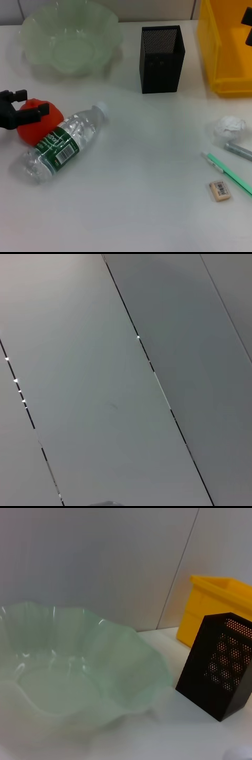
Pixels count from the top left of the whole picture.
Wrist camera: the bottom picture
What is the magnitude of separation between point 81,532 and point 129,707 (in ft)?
0.712

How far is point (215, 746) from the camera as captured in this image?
339 millimetres

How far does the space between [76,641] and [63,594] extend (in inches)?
2.54

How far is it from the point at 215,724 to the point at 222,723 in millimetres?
11

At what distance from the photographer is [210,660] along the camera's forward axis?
1.245 ft

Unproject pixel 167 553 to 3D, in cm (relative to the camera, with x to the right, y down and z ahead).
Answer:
(6.6, -13.0, 51.7)

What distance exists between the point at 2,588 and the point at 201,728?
0.274 meters

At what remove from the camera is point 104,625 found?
41.8 centimetres

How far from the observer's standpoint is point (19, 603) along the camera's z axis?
1.241 ft

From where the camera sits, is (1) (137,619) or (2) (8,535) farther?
(1) (137,619)

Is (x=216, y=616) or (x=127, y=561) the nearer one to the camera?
(x=216, y=616)

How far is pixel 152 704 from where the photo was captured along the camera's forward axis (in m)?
0.378

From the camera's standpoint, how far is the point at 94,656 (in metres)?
0.412

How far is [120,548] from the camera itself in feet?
1.461

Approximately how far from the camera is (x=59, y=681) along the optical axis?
14.29 inches

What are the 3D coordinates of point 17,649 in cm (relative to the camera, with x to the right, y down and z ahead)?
(-12.6, 1.7, 37.3)

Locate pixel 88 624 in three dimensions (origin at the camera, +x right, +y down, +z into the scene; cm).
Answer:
(-5.0, -1.2, 41.8)

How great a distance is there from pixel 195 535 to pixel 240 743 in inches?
13.60

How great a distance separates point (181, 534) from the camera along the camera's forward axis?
20.39 inches

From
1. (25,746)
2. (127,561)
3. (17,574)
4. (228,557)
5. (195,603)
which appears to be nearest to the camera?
(25,746)

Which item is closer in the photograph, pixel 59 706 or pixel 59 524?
pixel 59 706

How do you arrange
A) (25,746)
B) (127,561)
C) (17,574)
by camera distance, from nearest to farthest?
(25,746) < (17,574) < (127,561)

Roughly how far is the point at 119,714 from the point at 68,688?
0.220ft
